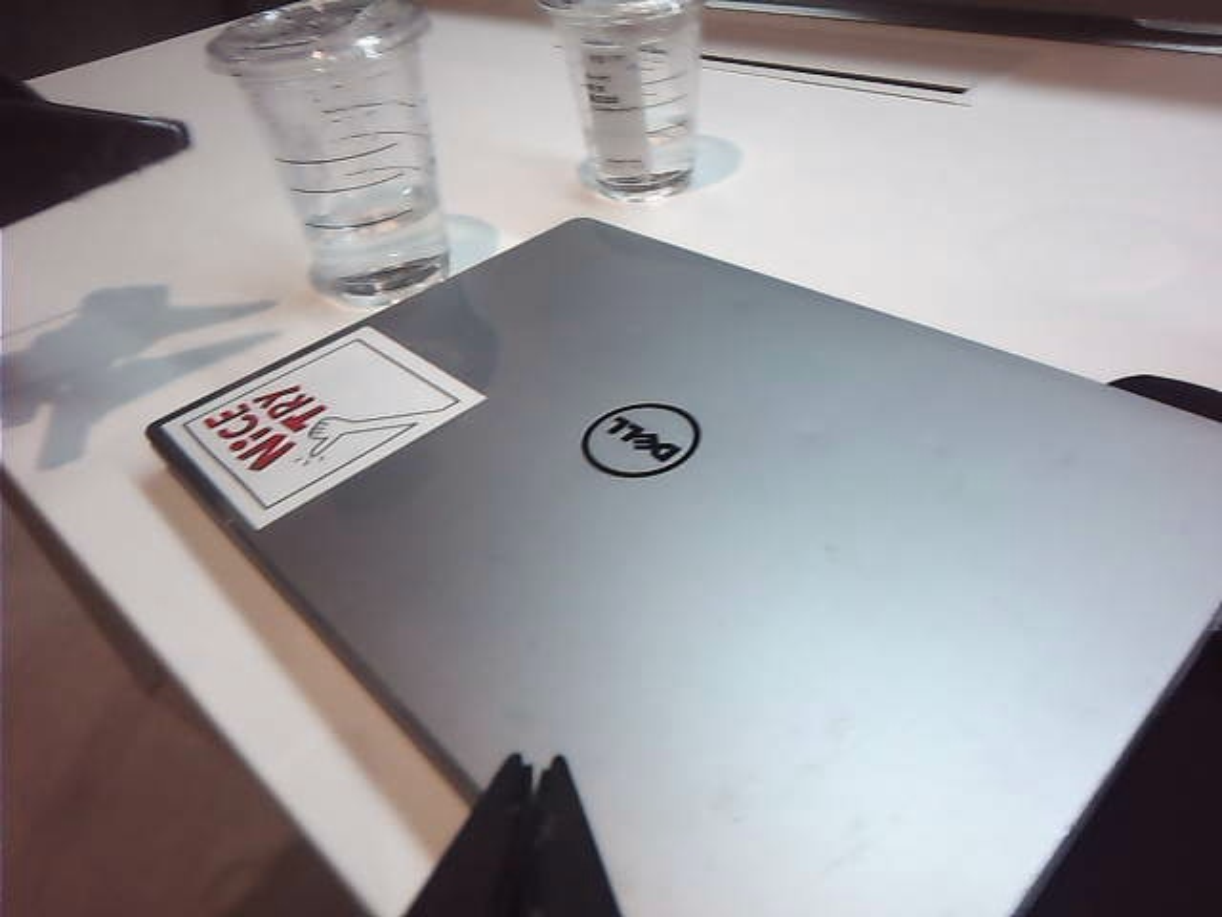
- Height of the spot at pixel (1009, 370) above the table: 2.7 cm
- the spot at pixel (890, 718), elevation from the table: 2.5 cm
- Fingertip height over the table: 11.6 cm
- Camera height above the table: 20.4 cm
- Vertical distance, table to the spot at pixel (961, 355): 2.6 cm
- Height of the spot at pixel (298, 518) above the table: 2.3 cm
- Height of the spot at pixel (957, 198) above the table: 0.0 cm
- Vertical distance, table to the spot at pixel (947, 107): 0.0 cm
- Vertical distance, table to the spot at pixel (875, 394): 2.6 cm
